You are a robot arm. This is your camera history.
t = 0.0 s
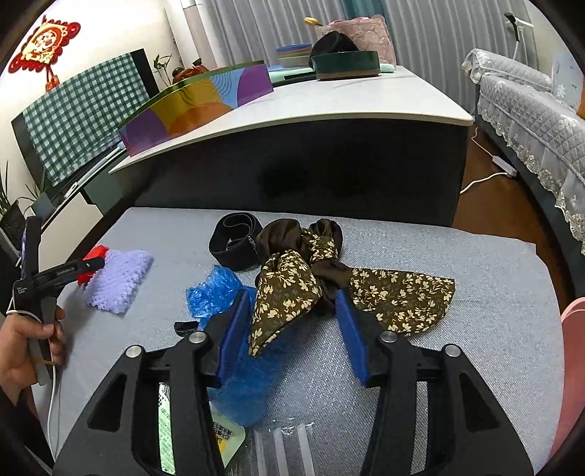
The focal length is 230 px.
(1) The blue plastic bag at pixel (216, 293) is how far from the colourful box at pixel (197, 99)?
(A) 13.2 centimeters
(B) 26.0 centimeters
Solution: B
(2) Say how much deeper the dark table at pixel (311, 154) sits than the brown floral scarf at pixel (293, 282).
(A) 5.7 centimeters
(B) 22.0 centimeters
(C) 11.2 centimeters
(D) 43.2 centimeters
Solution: A
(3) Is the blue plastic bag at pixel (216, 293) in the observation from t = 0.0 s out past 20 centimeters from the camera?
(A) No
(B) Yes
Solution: A
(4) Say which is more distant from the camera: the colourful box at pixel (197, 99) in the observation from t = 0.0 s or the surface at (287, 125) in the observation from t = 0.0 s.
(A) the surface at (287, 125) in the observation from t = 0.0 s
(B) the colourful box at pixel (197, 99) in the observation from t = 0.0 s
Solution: B
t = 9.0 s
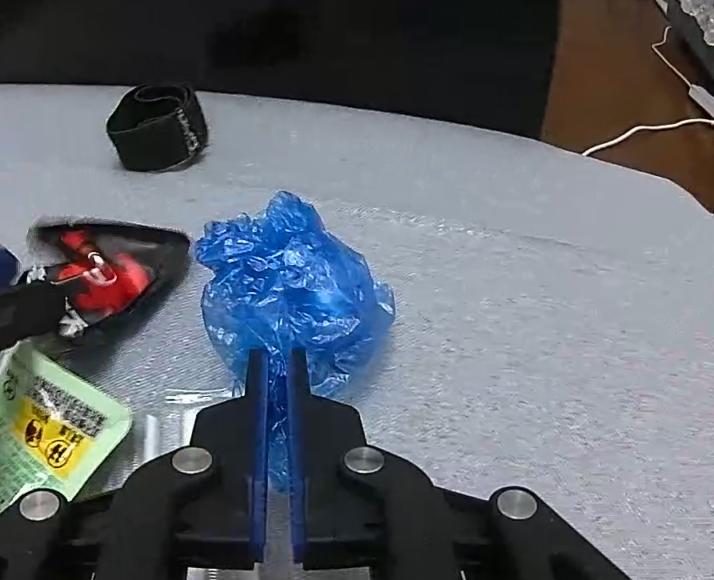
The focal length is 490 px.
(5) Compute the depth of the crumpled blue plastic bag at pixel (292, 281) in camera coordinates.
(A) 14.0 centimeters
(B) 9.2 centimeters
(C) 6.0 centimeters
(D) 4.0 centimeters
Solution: A
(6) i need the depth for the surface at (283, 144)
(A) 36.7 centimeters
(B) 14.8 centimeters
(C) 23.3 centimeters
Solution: C
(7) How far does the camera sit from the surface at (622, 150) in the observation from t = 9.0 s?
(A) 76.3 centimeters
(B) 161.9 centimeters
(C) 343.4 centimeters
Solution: A
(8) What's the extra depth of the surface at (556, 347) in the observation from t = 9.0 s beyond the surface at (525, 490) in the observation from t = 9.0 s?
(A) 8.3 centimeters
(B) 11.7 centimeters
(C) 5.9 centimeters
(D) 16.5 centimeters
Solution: A
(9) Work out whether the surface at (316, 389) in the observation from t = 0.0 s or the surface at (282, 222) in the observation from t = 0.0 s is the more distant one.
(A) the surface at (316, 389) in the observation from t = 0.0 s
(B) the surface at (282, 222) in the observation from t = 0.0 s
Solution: B
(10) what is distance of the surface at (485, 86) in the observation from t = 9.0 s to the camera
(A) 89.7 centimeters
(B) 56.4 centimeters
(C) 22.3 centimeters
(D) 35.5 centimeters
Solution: C
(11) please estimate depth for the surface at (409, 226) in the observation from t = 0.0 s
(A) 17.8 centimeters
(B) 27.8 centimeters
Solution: A
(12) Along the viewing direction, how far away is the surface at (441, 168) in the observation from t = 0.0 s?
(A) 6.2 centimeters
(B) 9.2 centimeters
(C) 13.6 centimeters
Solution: C
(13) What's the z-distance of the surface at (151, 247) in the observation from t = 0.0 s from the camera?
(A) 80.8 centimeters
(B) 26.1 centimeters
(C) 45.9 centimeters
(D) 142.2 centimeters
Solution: B
